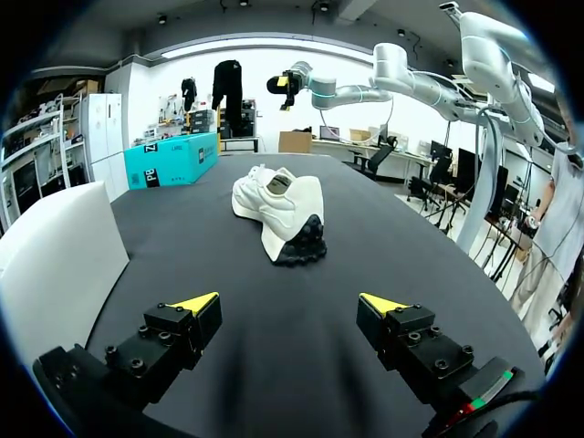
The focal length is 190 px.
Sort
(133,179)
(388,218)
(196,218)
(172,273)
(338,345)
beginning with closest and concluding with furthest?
1. (338,345)
2. (172,273)
3. (196,218)
4. (388,218)
5. (133,179)

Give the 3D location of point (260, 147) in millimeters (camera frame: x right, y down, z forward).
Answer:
(-524, -1343, 3174)

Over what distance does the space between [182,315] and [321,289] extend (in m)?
0.195

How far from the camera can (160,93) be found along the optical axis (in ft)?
7.890

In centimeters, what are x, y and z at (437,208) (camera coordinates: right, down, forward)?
(261.7, -27.3, 269.2)

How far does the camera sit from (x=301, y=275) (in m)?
0.256

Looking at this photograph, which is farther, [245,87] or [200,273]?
[245,87]

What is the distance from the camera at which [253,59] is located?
7.956 ft

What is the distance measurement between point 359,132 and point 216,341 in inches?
139.84

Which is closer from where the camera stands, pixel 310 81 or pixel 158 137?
pixel 310 81

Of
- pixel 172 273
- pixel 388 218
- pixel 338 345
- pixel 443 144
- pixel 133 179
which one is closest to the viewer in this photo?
pixel 338 345

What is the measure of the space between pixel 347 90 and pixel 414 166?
403.0 centimetres

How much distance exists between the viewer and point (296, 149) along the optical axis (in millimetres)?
2558

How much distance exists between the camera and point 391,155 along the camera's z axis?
344.8cm

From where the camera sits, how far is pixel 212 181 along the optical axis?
2.000 feet

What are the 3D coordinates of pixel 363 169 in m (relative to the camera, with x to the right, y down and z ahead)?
(0.971, -0.724, 2.358)

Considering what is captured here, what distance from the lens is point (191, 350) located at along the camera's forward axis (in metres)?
0.062

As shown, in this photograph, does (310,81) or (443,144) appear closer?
(310,81)

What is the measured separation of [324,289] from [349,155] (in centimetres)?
348.2

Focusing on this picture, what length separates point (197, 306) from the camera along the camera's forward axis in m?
0.082

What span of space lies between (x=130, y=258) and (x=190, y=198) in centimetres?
26.3

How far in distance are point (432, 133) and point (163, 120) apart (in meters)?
5.771

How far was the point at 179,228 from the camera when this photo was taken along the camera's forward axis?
0.337 metres
